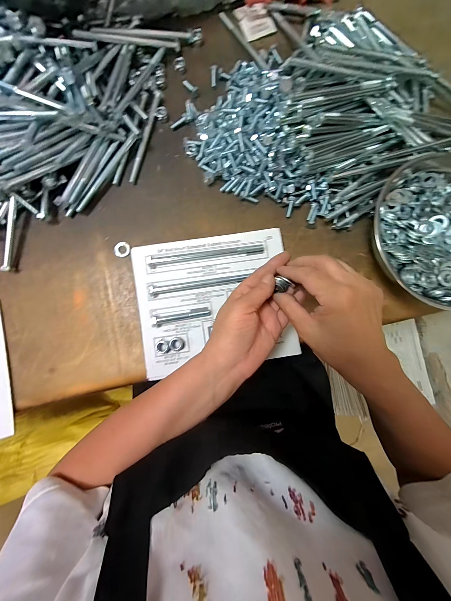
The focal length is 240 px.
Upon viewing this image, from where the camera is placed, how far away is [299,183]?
1.199 ft

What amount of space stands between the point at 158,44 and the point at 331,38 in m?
0.289

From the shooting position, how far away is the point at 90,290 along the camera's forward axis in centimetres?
35.8

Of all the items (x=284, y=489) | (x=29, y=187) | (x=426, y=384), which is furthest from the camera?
(x=426, y=384)

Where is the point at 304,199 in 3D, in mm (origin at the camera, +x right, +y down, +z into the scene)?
(127, -163, 381)

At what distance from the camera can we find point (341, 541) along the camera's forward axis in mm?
169

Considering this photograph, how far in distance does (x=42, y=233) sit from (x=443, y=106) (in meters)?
0.710

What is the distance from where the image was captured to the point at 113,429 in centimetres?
24.3

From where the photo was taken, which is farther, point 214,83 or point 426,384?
point 426,384

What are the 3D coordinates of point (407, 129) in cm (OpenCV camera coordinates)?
(29.7, -27.9, 38.4)

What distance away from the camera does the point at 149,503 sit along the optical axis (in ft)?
0.571

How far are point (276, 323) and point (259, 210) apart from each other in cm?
20.4

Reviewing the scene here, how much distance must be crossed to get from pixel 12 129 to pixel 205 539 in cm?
50.4

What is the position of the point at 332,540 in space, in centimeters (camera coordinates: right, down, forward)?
(7.7, 17.3, 17.0)

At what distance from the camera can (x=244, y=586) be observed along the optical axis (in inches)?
5.41

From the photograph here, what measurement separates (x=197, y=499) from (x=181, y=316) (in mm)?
211

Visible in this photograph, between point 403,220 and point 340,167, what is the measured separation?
0.131m

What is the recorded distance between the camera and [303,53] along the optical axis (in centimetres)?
38.2

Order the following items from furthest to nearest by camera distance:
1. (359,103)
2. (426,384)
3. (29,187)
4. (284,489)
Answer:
(426,384)
(359,103)
(29,187)
(284,489)

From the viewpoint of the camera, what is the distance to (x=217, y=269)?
0.354 m

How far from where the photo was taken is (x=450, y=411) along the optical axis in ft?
2.577

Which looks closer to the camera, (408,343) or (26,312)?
(26,312)

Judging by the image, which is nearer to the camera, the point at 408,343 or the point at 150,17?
the point at 150,17
